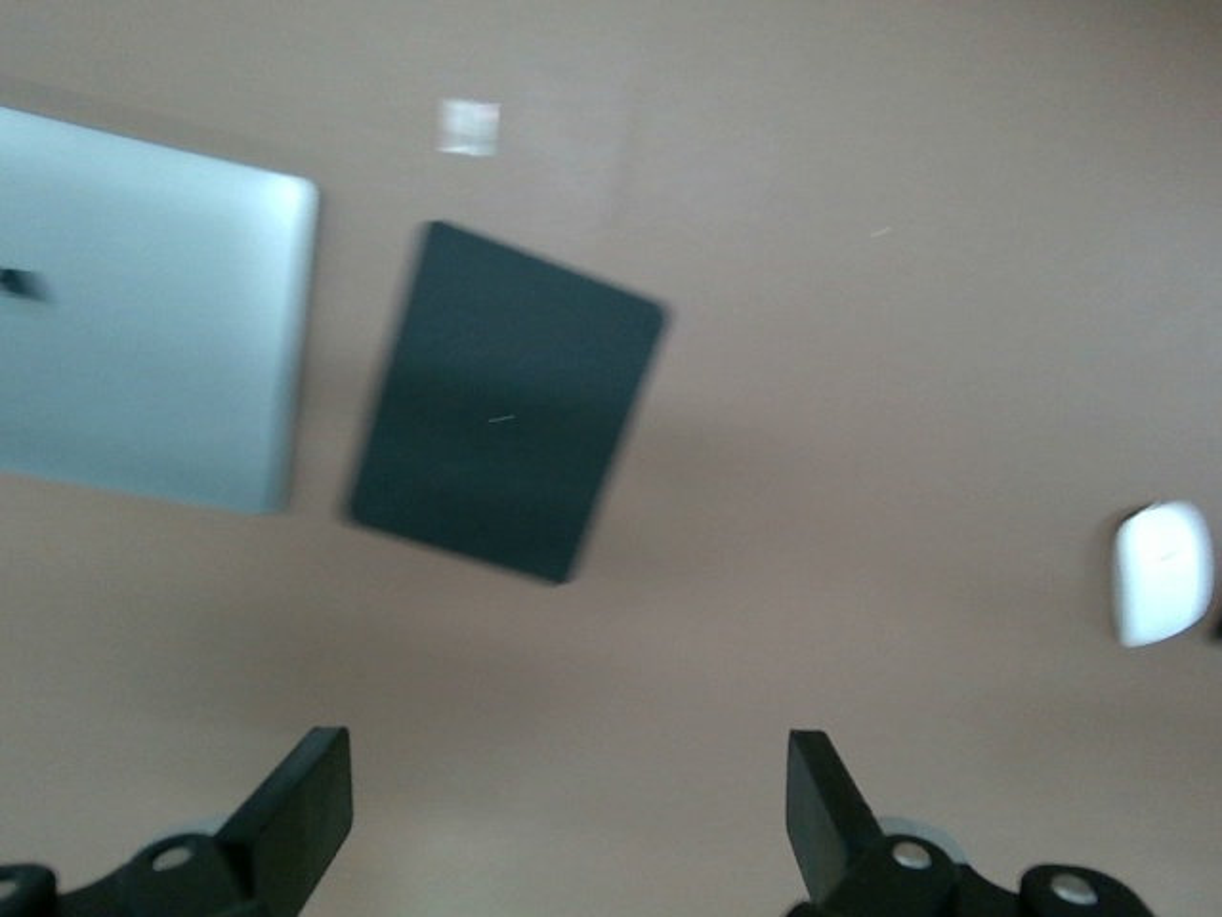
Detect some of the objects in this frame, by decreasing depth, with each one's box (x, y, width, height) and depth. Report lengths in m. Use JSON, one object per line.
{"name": "white computer mouse", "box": [1113, 501, 101, 147], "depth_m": 0.552}
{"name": "black mouse pad", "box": [349, 222, 315, 361], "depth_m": 0.481}
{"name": "small white square sticker", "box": [439, 99, 61, 58], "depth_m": 0.438}
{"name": "silver laptop", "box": [0, 109, 319, 403], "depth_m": 0.436}

